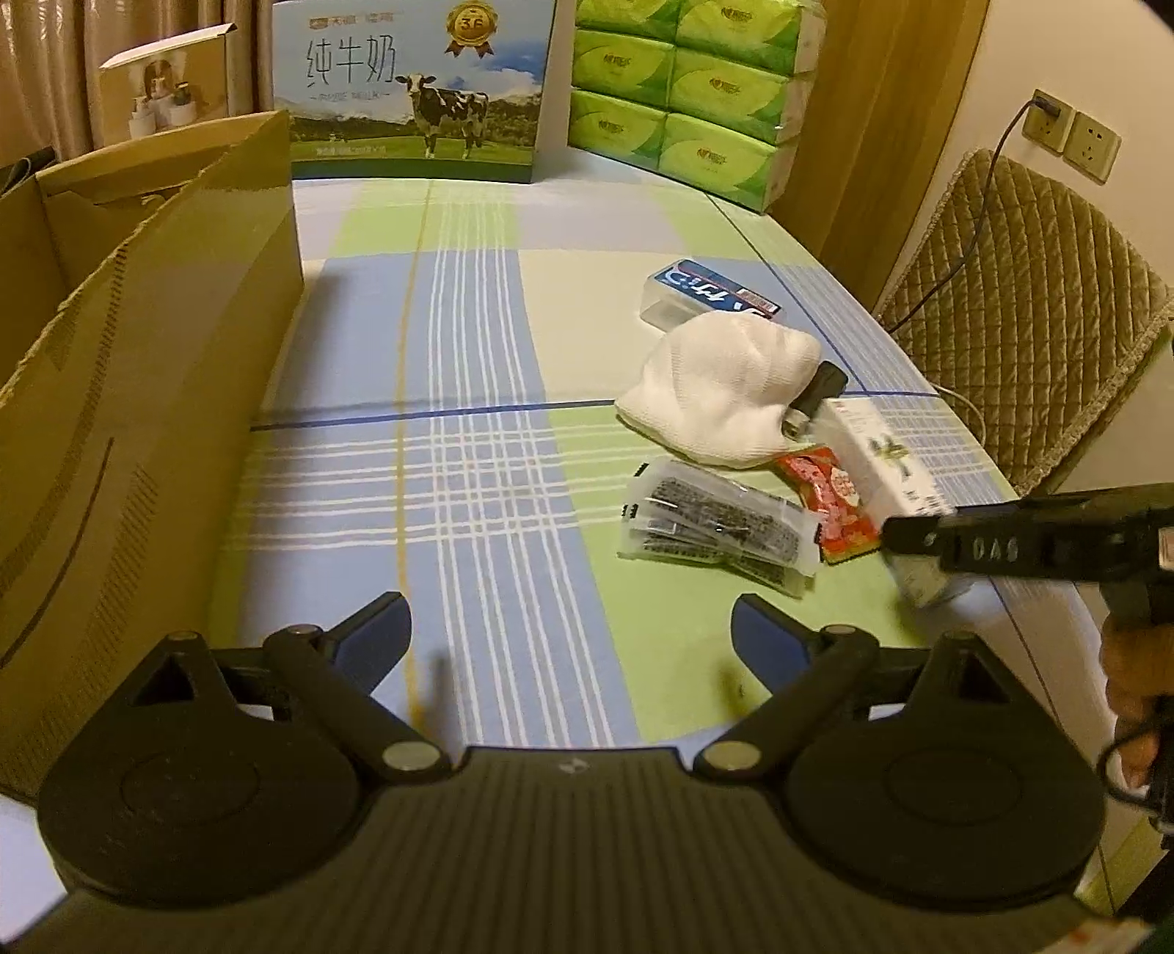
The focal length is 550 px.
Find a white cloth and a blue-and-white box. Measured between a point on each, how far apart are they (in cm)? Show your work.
White cloth: pixel (728, 393), depth ≈ 26.4 cm
Blue-and-white box: pixel (705, 291), depth ≈ 32.4 cm
Offset in the image plane ≈ 7.3 cm
Depth offset = 32.4 − 26.4 = 6.0 cm
Distance = √(offset in the image plane² + depth offset²) = √(7.3² + 6.0²) = 9.4 cm
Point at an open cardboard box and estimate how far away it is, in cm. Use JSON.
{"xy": [147, 351], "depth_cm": 13.3}
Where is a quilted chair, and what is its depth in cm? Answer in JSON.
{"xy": [1027, 293], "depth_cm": 54.5}
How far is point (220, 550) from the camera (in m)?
0.198
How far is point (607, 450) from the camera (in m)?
0.269
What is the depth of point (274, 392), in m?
0.264
